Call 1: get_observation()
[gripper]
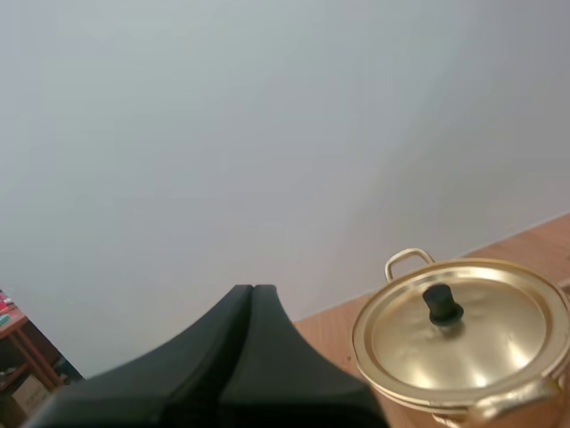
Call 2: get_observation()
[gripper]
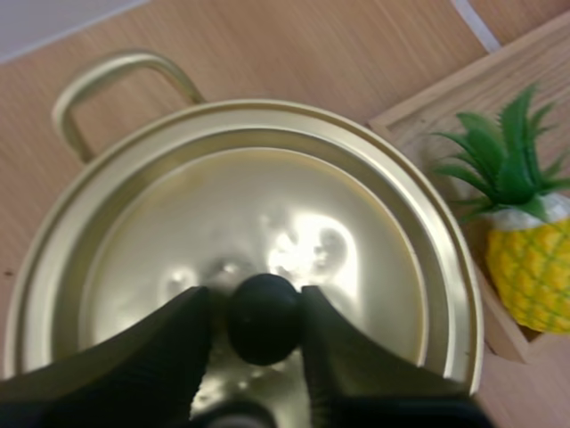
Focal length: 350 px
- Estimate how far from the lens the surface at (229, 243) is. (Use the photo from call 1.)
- 0.489 meters
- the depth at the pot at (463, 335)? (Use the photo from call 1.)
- 0.261 meters
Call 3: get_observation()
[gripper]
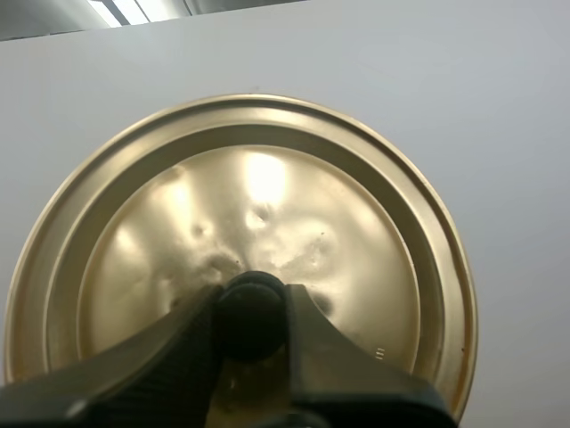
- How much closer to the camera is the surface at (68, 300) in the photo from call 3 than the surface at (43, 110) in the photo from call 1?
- 0.285 meters
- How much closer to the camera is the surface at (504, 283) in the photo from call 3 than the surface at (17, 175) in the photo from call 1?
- 0.201 meters
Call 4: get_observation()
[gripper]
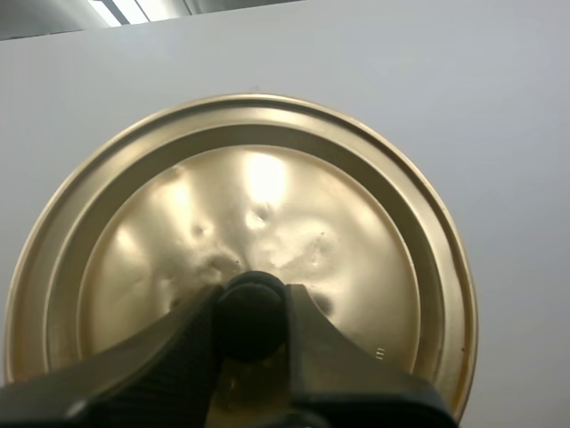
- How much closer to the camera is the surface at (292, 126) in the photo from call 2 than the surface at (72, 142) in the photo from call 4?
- 0.191 meters
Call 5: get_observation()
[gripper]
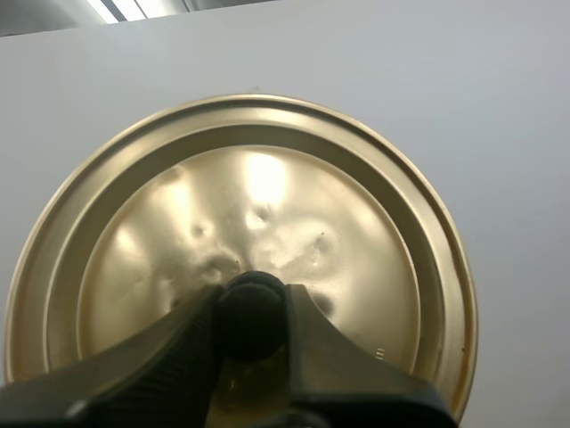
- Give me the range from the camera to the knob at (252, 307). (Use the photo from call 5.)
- 0.116 meters
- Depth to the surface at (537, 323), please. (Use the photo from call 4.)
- 0.248 meters
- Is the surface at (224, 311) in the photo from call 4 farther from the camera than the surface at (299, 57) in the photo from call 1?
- No
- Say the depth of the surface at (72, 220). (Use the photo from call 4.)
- 0.151 meters
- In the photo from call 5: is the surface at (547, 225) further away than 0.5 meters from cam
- No
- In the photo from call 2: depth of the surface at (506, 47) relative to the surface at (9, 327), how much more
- 0.105 meters
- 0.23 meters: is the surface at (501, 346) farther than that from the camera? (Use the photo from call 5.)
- Yes
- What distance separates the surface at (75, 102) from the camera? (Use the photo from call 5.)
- 0.340 meters
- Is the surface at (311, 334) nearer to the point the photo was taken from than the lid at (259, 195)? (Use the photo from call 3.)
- Yes
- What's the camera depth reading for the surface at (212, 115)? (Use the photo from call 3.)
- 0.154 meters
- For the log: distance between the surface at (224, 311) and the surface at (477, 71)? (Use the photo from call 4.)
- 0.317 meters
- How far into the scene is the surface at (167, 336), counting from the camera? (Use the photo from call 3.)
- 0.083 meters
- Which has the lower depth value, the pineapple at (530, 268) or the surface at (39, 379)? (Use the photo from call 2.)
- The surface at (39, 379)
